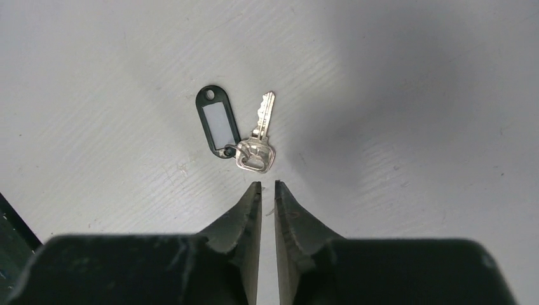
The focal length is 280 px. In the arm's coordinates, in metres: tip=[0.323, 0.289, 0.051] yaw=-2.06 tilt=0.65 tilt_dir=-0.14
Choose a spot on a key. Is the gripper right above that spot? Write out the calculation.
Key: pixel (259, 138)
Where the gripper would land: (281, 168)
Offset right in the image: about -0.014 m
Offset up in the image: about 0.020 m
Image right, in the arm's axes = (cos(yaw), sin(yaw)) = (cos(-2.06), sin(-2.06)) = (-0.470, -0.883)
Image up, in the arm's axes = (-sin(yaw), cos(yaw)) = (0.883, -0.470)
Move = offset right * image right + offset up * image up = -0.014 * (-0.470, -0.883) + 0.020 * (0.883, -0.470) = (0.024, 0.003) m
Target = tip + move = (0.323, 0.289) + (0.024, 0.003) = (0.347, 0.292) m
Length of the move = sqrt(0.024^2 + 0.003^2) = 0.024 m
Lined up (within 0.02 m)? 0.024 >= 0.02, so no
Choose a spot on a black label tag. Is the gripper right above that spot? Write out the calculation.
Black label tag: pixel (217, 122)
Where the gripper would land: (281, 168)
Offset right in the image: about -0.043 m
Offset up in the image: about 0.029 m
Image right, in the arm's axes = (cos(yaw), sin(yaw)) = (cos(-2.06), sin(-2.06)) = (-0.470, -0.883)
Image up, in the arm's axes = (-sin(yaw), cos(yaw)) = (0.883, -0.470)
Move = offset right * image right + offset up * image up = -0.043 * (-0.470, -0.883) + 0.029 * (0.883, -0.470) = (0.046, 0.024) m
Target = tip + move = (0.323, 0.289) + (0.046, 0.024) = (0.369, 0.313) m
Length of the move = sqrt(0.046^2 + 0.024^2) = 0.052 m
Lined up (within 0.02 m)? 0.052 >= 0.02, so no
